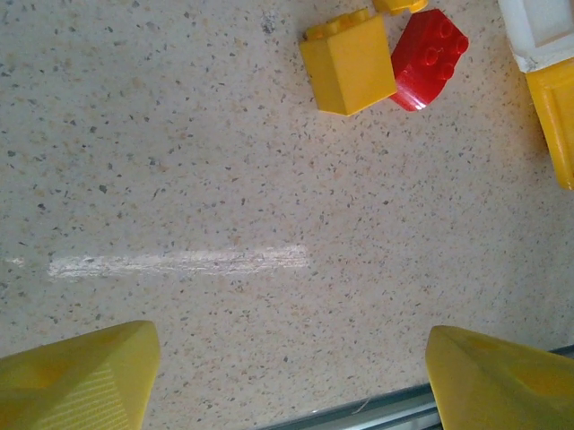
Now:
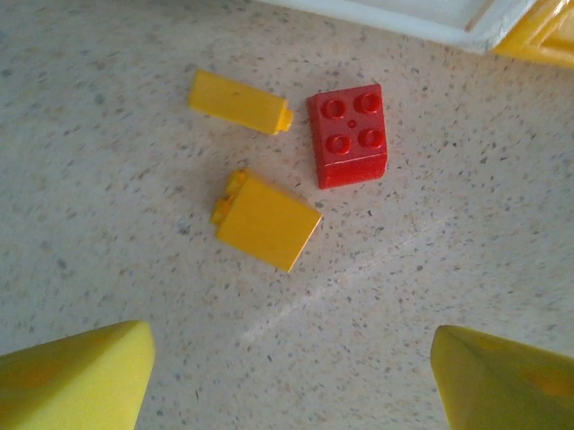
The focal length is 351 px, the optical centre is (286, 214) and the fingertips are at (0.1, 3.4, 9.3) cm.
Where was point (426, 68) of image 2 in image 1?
[476, 64]
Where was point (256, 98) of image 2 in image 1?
out of view
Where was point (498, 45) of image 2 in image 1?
[538, 70]
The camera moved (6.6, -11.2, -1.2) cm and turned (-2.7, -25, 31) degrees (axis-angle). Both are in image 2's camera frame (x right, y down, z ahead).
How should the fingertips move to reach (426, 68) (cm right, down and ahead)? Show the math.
In image 1: (476, 64)
Lens distortion: small
Without the rotation = (476, 64) rotated by (2.7, 25, -31) degrees = (575, -174)
Shift in y = -174 - 68 = -242 px
Pixels from centre = -174 - 214 = -388 px
Depth = (focal length * move down - pixels from centre * move ahead) / shift = (351 * (-11.2) - (-388) * (-1.2)) / (-242) = (-3931.2 - 465.6) / (-242) = -4396.8 / (-242) = 18.2 cm
Right of the camera = (x - centre x) * depth / focal length = (426 - 286) * 18.2 / 351 = 7.3 cm
Down from the camera = (y - centre y) * depth / focal length = (68 - 214) * 18.2 / 351 = -7.6 cm
From the fingertips = (right, down, depth) - fingertips = (7.3, -7.6, 18.2) - (0.1, 3.4, 9.3) = (7.2, -11.0, 8.9) cm
Between the fingers? no
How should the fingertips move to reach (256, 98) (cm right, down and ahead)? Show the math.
In image 1: out of view, so can't triangulate
Depth: about 14.1 cm
Right of the camera = (x - centre x) * depth / focal length = (256 - 286) * 14.1 / 351 = -1.2 cm
Down from the camera = (y - centre y) * depth / focal length = (98 - 214) * 14.1 / 351 = -4.7 cm
From the fingertips = (right, down, depth) - fingertips = (-1.2, -4.7, 14.1) - (0.1, 3.4, 9.3) = (-1.3, -8.1, 4.8) cm
Between the fingers? no
